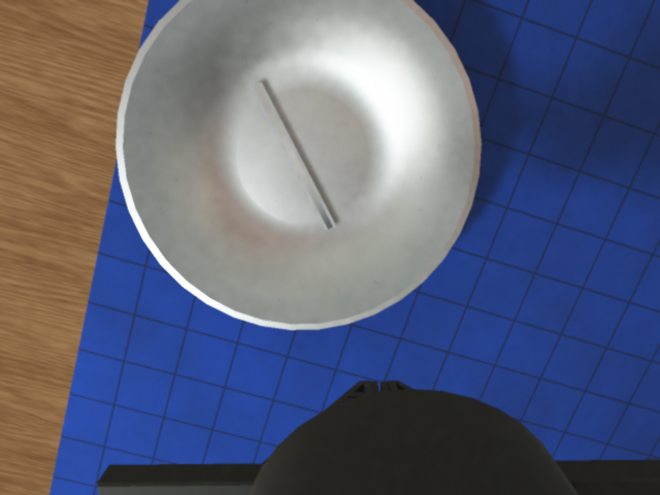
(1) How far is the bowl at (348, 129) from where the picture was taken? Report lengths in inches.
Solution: 9.1
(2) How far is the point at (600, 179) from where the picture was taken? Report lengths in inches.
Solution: 9.6
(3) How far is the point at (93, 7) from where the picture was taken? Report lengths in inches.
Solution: 37.7
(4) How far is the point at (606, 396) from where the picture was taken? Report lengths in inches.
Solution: 10.9
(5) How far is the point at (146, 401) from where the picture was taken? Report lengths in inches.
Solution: 10.6
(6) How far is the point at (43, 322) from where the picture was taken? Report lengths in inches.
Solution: 44.3
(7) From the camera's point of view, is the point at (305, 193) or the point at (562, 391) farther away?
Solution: point at (562, 391)
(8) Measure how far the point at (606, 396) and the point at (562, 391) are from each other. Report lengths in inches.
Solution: 1.1
